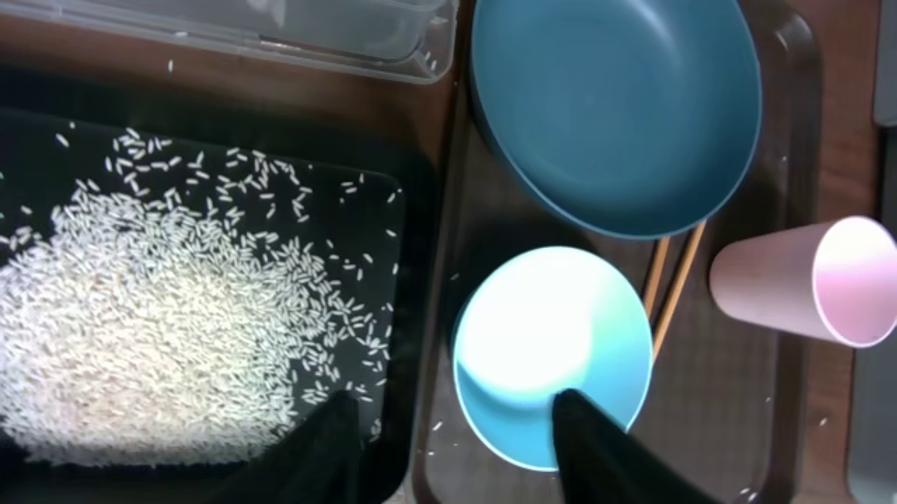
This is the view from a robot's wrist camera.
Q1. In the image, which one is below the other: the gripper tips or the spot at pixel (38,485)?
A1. the spot at pixel (38,485)

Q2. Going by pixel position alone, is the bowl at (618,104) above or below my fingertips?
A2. above

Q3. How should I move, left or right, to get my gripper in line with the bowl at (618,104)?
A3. right

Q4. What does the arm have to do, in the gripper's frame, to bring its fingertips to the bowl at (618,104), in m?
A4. right 0.118 meters; up 0.026 meters; forward 0.264 meters

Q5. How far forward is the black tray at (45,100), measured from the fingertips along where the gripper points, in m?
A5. 0.162 meters

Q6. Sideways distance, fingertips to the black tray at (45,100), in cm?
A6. left 20.0 centimeters

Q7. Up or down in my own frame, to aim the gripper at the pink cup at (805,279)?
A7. down

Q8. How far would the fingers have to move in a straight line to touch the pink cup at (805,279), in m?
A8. 0.258 meters

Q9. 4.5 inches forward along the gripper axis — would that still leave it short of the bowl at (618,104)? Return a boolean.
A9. true

